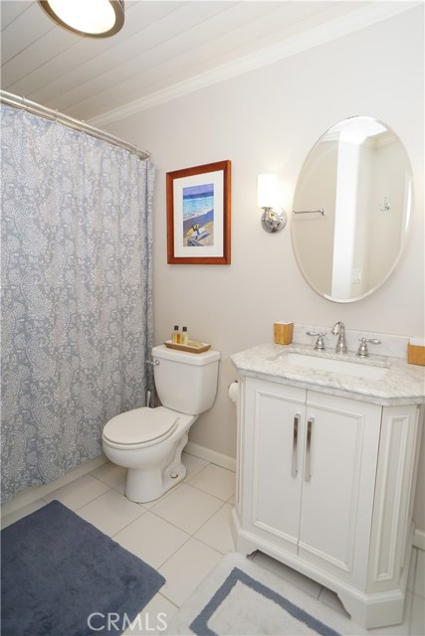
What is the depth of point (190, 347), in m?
2.072
